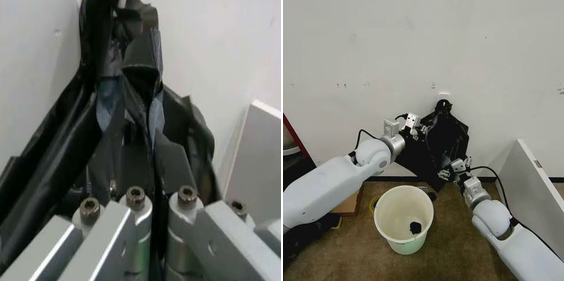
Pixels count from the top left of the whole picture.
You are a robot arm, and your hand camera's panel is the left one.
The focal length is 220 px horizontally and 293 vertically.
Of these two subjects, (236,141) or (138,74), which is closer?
(138,74)

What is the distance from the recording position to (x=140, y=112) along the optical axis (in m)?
0.124

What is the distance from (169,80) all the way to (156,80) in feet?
0.719

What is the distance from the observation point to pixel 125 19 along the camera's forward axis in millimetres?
203

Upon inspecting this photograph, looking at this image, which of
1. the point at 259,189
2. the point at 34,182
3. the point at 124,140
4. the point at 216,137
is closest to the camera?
the point at 124,140

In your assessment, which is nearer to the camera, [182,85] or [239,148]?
[182,85]

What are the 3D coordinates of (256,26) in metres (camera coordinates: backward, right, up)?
(-0.467, 0.237, 0.174)

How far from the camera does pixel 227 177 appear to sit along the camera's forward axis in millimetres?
655

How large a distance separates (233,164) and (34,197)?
0.573m

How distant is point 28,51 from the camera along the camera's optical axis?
19.2cm

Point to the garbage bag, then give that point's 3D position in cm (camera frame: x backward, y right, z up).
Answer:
[136, 108], at (-12.5, -0.2, 1.3)

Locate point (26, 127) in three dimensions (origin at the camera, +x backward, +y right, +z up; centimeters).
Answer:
(-21.3, -11.2, 0.9)

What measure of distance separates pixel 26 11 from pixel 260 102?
56.3 centimetres

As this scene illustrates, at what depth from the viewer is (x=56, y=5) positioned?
19.5 cm

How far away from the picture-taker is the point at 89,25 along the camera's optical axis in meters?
0.197

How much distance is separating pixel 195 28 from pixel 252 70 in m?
0.256

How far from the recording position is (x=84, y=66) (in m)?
0.213

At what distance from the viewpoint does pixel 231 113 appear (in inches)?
20.79
